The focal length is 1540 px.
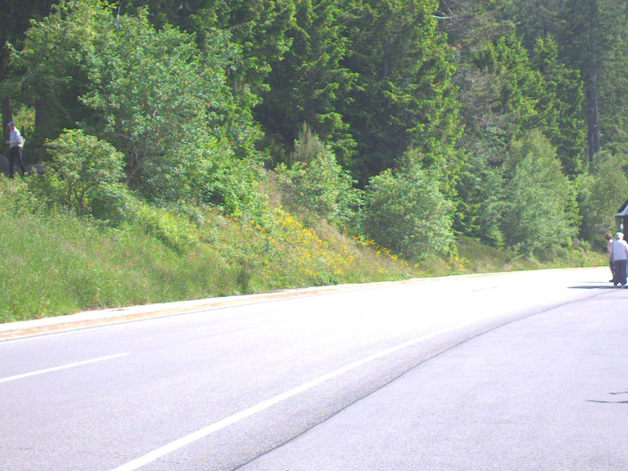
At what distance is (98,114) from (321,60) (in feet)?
87.3

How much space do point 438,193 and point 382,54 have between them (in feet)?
33.6

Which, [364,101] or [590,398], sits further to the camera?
[364,101]

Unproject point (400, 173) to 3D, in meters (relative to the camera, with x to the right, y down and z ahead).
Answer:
(3.73, -2.64, 66.51)

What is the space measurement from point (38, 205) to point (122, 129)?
19.9 ft

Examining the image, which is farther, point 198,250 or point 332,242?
point 332,242

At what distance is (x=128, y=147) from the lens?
40.9 m

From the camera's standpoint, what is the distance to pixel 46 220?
37.8 m

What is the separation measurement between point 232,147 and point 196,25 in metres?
4.58

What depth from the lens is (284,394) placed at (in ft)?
46.5

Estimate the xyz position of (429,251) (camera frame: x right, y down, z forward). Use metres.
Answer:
(5.17, 0.70, 68.96)

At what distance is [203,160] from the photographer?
48.9 m

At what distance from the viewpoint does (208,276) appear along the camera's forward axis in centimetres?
4105

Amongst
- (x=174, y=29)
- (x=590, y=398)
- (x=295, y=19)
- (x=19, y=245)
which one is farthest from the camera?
(x=295, y=19)

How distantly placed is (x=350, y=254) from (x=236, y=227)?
9.06m

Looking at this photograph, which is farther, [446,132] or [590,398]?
[446,132]

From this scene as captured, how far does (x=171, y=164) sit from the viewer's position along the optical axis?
154ft

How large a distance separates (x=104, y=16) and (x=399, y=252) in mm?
22367

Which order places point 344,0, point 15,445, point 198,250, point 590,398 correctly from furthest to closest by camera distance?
point 344,0, point 198,250, point 590,398, point 15,445

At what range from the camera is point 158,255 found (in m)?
39.8

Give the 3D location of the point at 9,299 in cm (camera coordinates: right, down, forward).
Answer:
(-600, 125, 3045)

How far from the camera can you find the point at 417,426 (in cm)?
1148

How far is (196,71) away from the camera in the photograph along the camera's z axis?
1866 inches
